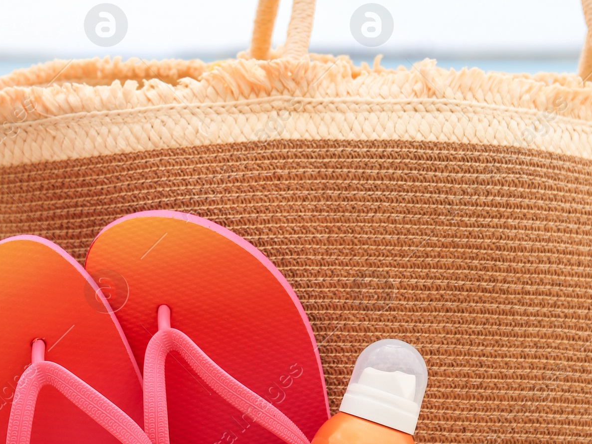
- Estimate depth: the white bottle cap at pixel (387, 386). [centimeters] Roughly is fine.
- 38 cm
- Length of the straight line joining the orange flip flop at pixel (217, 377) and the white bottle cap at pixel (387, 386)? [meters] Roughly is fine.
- 0.08 m
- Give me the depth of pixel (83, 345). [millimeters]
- 424 mm
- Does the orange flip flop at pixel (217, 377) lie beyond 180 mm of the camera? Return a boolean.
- true
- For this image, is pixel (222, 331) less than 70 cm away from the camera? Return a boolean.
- true
